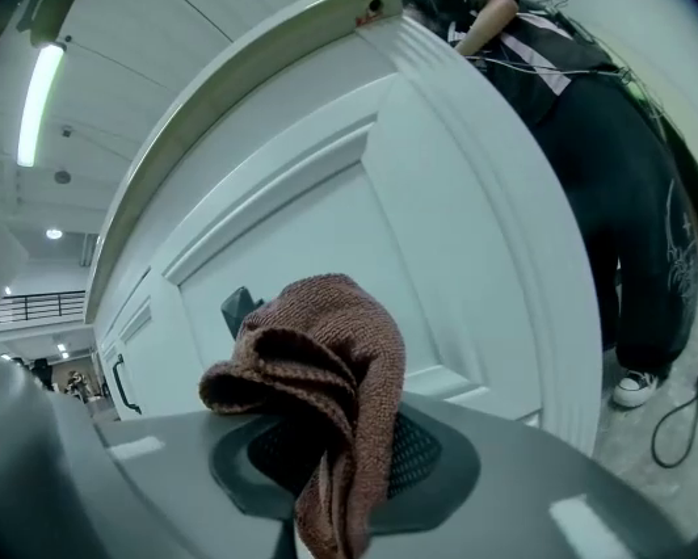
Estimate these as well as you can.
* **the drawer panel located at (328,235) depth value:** 11.6cm.
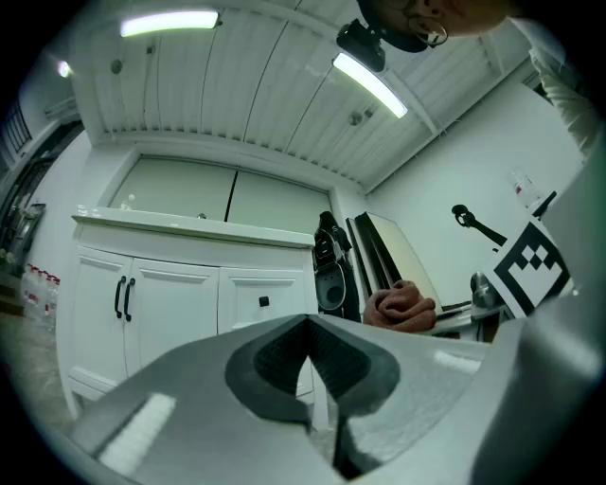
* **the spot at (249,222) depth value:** 178.4cm.
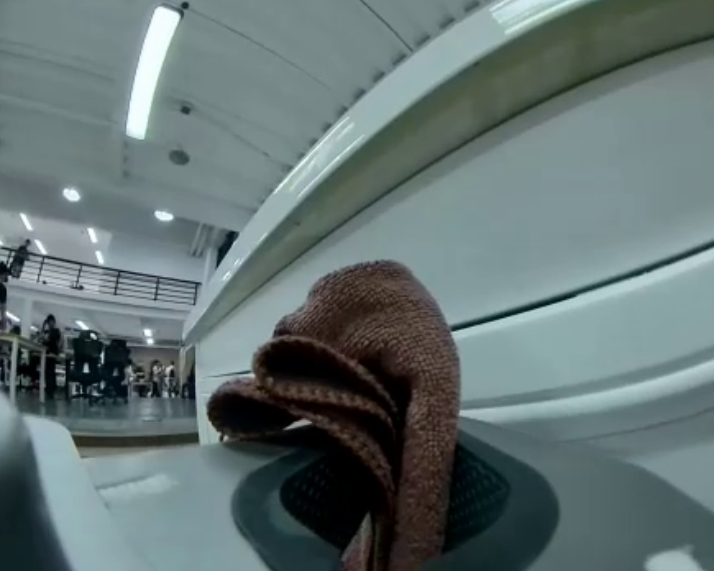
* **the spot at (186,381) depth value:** 442.0cm.
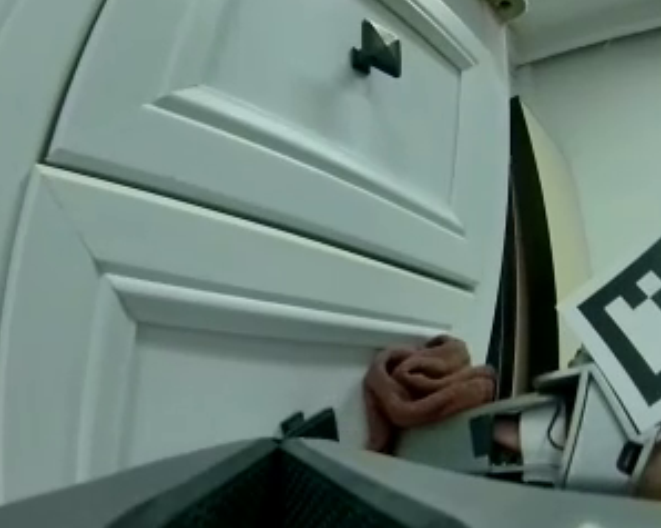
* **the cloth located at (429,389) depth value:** 17.3cm.
